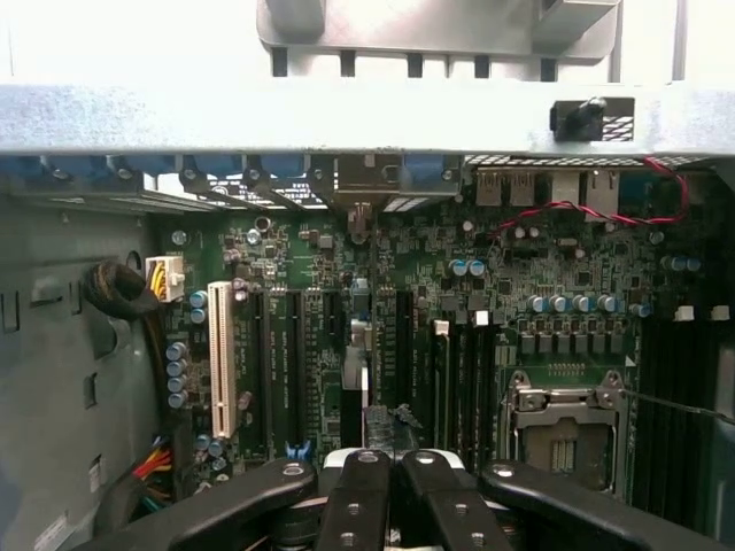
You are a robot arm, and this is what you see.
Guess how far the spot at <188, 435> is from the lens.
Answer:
25.3 cm
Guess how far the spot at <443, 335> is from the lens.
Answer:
23.2 cm
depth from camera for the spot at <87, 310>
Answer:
19.7 cm
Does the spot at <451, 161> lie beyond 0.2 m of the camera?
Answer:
No
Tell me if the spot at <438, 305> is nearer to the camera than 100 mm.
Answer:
No
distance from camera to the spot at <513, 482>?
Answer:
9.5 cm
